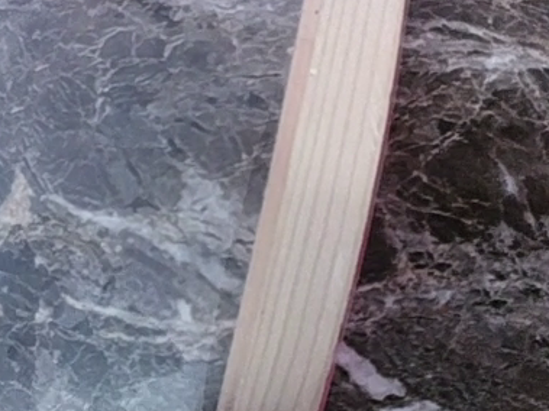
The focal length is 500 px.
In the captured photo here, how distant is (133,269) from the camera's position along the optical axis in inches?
4.22

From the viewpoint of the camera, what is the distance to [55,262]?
4.42 inches

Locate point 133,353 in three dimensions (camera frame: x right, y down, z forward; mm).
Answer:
(-32, 34, 106)

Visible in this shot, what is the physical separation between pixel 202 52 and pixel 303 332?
0.064m

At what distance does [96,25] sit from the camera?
0.374ft

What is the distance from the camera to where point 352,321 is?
9.6 cm

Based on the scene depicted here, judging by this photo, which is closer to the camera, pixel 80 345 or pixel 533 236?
pixel 533 236

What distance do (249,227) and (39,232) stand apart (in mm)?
55

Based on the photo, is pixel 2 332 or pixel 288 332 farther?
pixel 2 332

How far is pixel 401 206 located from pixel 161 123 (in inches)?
2.16

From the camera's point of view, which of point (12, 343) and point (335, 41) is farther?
point (12, 343)

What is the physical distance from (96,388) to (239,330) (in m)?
0.040

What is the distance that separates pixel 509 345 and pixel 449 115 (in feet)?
0.154

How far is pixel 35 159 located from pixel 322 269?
0.077 m

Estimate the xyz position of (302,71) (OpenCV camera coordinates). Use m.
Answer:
(0.006, -0.028, 0.101)

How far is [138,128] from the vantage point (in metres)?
0.109

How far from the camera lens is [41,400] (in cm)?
11.2

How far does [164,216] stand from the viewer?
0.106 meters

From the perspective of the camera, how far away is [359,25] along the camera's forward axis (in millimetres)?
92

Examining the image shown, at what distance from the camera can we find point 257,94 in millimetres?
103

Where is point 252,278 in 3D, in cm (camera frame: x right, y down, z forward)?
(-0.4, 1.5, 10.1)
